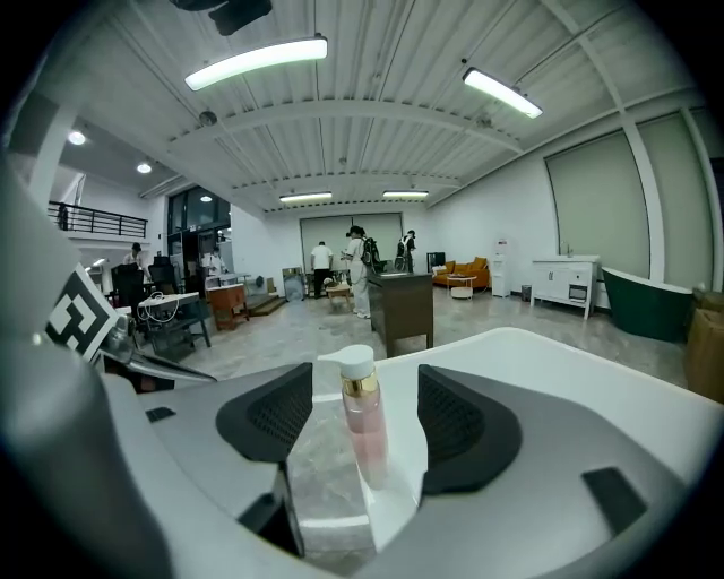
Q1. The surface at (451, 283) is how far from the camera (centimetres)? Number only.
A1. 374.9

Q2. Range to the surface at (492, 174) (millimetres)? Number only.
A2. 2776

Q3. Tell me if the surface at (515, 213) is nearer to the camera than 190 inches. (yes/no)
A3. Yes

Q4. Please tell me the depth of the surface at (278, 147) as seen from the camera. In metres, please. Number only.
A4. 2.036

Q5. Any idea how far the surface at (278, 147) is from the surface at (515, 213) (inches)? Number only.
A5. 170.0

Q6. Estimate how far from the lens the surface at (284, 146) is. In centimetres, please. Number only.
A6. 204.5

